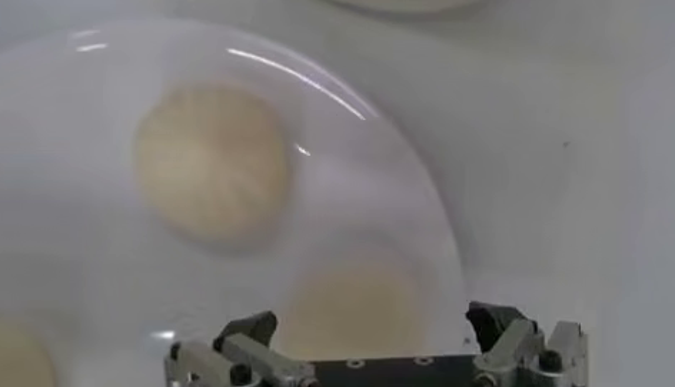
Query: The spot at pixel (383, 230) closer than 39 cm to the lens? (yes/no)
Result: yes
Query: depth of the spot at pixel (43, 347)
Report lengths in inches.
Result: 9.6 in
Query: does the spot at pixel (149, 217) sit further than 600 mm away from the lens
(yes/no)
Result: no
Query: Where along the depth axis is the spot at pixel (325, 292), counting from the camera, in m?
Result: 0.278 m
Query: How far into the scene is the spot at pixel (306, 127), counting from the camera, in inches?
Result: 10.9 in
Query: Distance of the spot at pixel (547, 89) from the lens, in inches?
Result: 13.1 in
